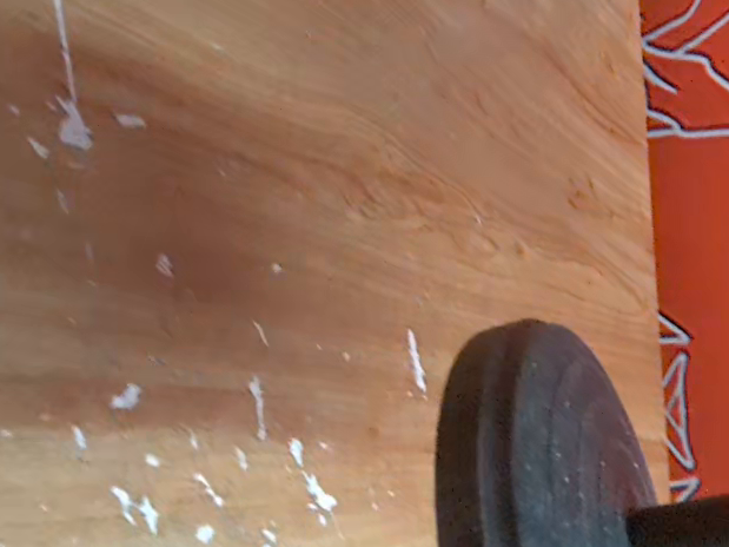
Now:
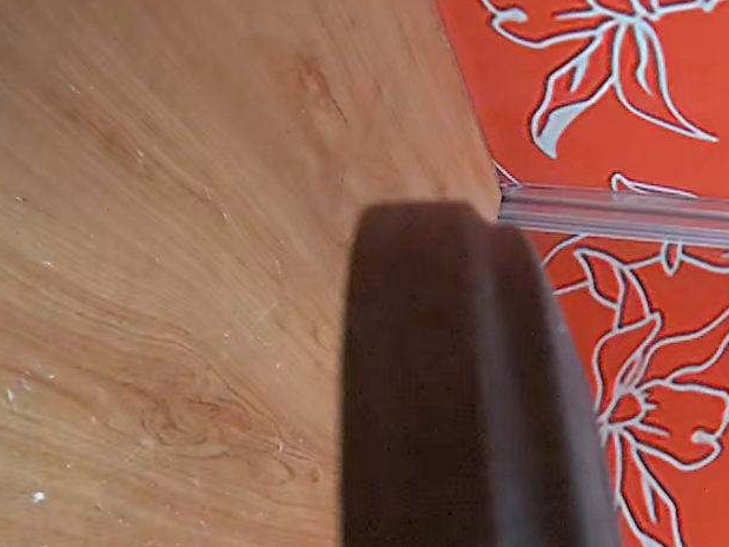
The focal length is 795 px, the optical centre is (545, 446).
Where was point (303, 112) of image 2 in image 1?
out of view
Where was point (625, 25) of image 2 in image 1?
out of view
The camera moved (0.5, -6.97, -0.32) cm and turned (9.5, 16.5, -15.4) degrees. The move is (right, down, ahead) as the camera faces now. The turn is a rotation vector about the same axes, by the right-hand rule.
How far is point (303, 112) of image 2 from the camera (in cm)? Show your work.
Match in image 1: out of view, so can't triangulate
Depth ≈ 42.3 cm
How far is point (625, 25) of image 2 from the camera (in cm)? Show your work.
Match in image 1: out of view, so can't triangulate
Depth ≈ 62.2 cm
